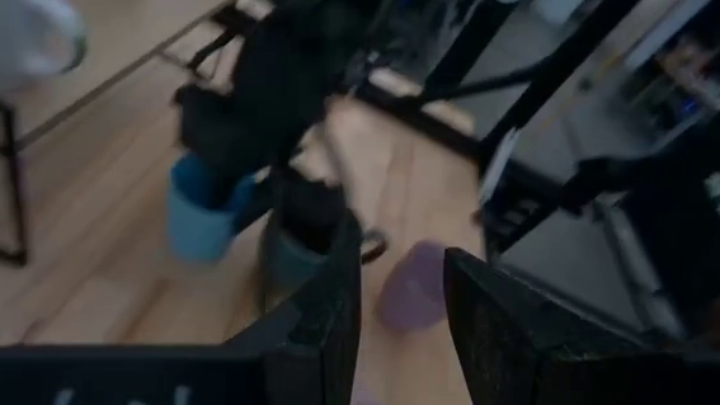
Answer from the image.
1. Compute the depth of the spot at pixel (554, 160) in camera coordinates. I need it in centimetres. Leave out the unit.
316
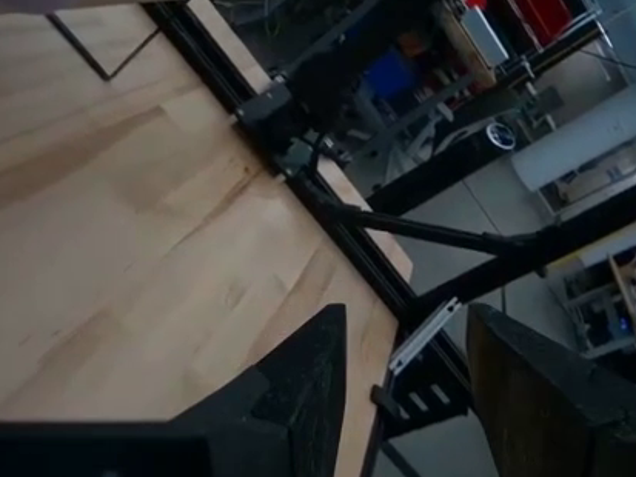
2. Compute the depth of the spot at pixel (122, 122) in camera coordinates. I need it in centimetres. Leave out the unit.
57
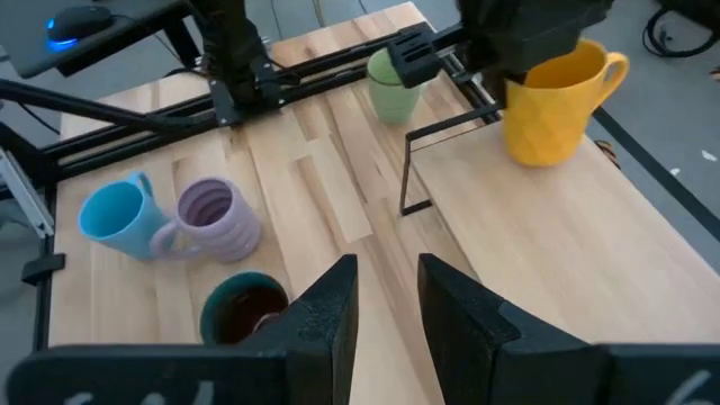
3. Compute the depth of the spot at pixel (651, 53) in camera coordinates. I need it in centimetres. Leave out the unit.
183
